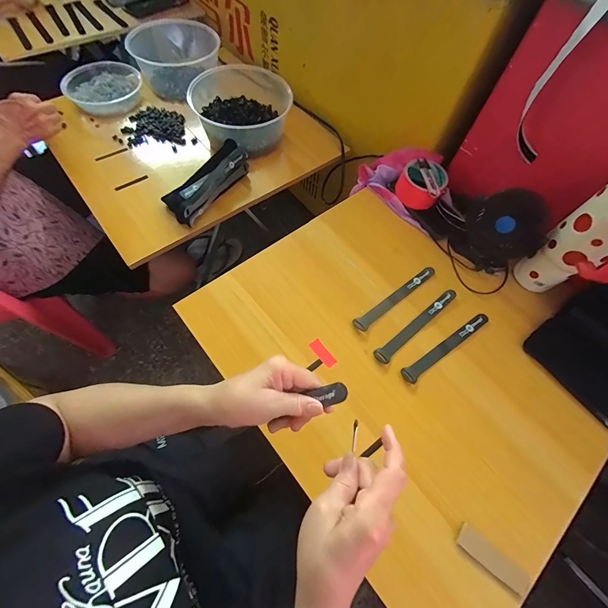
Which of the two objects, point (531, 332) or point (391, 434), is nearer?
point (391, 434)

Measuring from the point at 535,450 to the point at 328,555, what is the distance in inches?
13.70

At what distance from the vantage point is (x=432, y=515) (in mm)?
388

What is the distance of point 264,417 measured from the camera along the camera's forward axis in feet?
0.972

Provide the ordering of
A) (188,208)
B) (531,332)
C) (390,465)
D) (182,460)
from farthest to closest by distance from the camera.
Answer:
1. (188,208)
2. (531,332)
3. (182,460)
4. (390,465)

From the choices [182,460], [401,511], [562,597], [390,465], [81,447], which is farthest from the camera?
[562,597]

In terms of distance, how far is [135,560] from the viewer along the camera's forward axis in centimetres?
24.8

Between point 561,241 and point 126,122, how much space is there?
39.33 inches

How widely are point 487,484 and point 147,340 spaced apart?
40.45 inches

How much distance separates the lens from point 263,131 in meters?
0.686

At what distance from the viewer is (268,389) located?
0.964 feet

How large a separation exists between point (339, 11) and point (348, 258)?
37.78 inches

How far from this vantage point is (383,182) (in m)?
0.632

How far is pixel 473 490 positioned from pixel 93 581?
1.382 ft

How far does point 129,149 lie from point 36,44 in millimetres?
455

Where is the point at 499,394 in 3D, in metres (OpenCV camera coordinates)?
(0.297, 0.137, 0.445)

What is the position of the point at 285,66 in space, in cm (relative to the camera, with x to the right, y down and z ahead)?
(-6.9, -89.3, 110.4)

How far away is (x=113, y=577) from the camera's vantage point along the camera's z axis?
22.7 centimetres

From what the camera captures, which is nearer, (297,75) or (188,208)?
(188,208)

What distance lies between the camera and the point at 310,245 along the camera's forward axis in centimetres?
51.6

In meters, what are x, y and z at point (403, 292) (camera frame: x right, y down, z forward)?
(0.178, -0.021, 0.525)

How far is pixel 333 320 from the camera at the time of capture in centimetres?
49.7

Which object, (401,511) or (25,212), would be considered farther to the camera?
(25,212)
